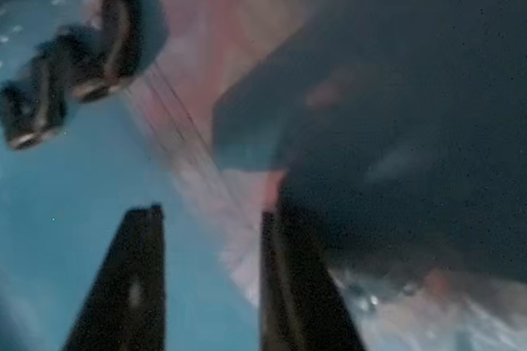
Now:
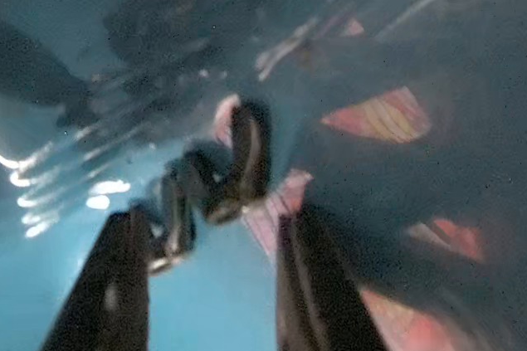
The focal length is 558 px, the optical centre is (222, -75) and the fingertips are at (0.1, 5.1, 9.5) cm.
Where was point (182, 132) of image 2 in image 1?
[52, 14]
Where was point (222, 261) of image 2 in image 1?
[93, 139]
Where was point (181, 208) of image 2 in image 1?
[50, 87]
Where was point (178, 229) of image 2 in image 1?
[47, 106]
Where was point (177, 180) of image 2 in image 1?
[47, 62]
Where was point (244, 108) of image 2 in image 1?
out of view
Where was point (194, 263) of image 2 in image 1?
[63, 139]
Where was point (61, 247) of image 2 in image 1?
out of view
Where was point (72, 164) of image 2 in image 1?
out of view
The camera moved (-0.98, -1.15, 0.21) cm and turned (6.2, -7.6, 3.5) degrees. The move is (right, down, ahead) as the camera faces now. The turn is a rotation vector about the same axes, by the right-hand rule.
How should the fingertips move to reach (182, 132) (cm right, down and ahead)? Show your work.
Match in image 1: (52, 14)
Lens distortion: small, but non-square pixels can throw off triangulation
Estimated depth ≈ 10.9 cm
Right of the camera ≈ -0.8 cm
Down from the camera ≈ 3.8 cm
From the fingertips = (right, down, depth) - fingertips = (-0.8, 3.8, 10.9) - (0.1, 5.1, 9.5) = (-0.9, -1.3, 1.4) cm
Between the fingers? no
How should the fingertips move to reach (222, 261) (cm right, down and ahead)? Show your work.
Match in image 1: (93, 139)
Lens distortion: small, but non-square pixels can throw off triangulation
Estimated depth ≈ 10.9 cm
Right of the camera ≈ 0.0 cm
Down from the camera ≈ 6.1 cm
From the fingertips = (right, down, depth) - fingertips = (0.0, 6.1, 10.9) - (0.1, 5.1, 9.5) = (-0.1, 1.0, 1.4) cm
Between the fingers? maybe
